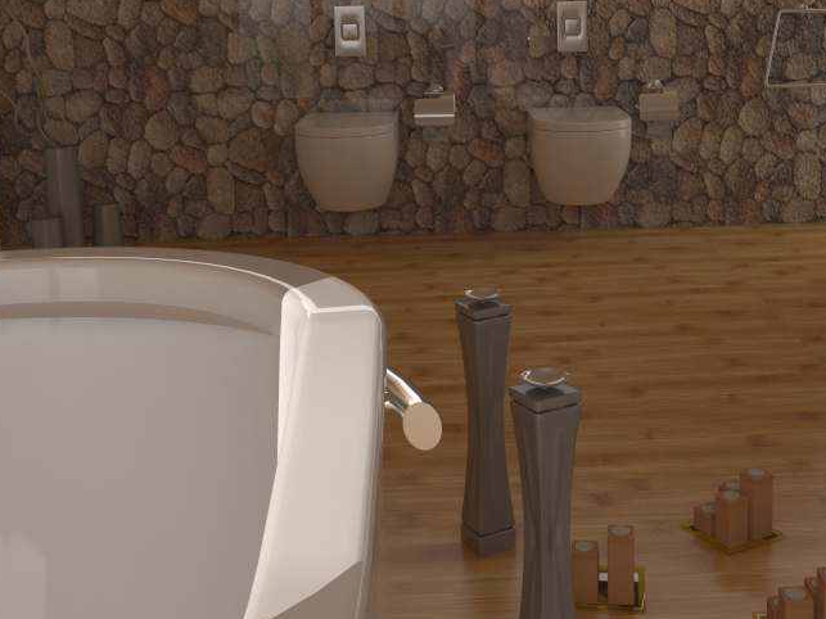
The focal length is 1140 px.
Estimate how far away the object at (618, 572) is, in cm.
193.6
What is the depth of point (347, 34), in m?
4.500
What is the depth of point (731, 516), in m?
2.059
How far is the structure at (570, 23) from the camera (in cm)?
453.8
